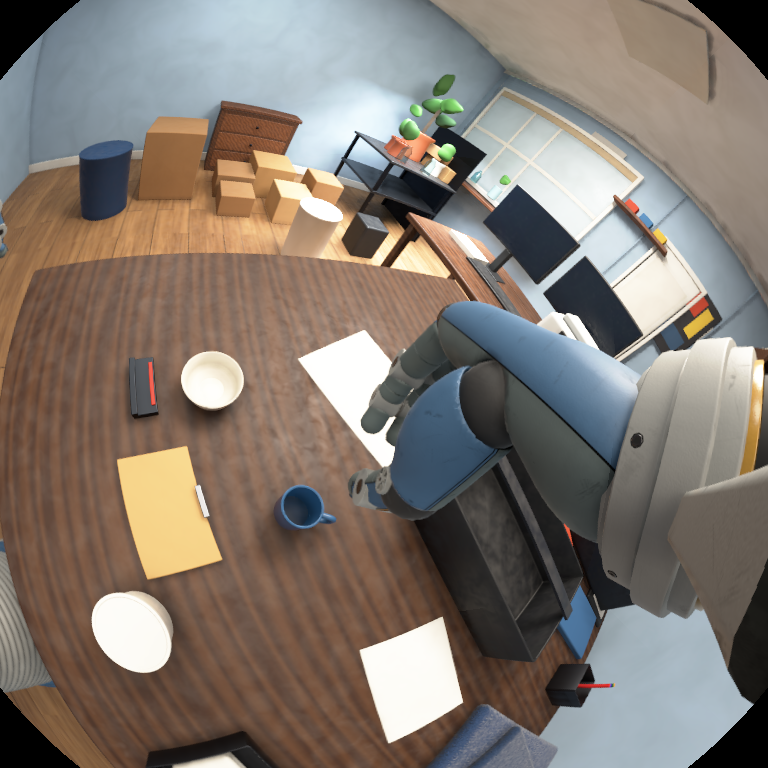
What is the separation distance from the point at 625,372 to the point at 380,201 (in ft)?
14.739

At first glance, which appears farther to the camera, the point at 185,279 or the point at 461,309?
the point at 185,279

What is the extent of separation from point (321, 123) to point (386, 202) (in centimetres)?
148.9

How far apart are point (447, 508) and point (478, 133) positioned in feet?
14.525

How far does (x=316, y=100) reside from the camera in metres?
2.149

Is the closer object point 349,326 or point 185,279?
point 185,279

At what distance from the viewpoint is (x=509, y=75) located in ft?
7.040

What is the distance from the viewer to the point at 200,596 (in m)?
0.339

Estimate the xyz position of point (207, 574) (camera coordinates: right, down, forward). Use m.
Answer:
(-0.303, 0.327, 0.368)

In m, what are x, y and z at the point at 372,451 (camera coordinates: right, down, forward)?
(-0.027, 0.159, 0.681)

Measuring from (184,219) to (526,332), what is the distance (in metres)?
2.556

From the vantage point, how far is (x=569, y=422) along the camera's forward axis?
0.072 m

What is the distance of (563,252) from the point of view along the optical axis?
1.560m

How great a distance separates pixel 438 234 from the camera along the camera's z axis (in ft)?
6.131

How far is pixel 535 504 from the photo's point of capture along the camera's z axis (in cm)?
74.5

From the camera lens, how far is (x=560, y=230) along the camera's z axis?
1.535 meters

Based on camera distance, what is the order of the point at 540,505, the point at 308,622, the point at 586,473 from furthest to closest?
1. the point at 540,505
2. the point at 308,622
3. the point at 586,473

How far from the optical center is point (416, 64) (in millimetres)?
1990

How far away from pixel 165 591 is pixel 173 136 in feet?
8.665

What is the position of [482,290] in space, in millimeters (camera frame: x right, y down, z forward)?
(610, -580, 1698)

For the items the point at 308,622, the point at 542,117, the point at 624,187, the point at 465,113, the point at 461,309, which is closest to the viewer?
the point at 461,309

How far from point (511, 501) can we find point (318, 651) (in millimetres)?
686

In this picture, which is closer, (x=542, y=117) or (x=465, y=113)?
(x=542, y=117)
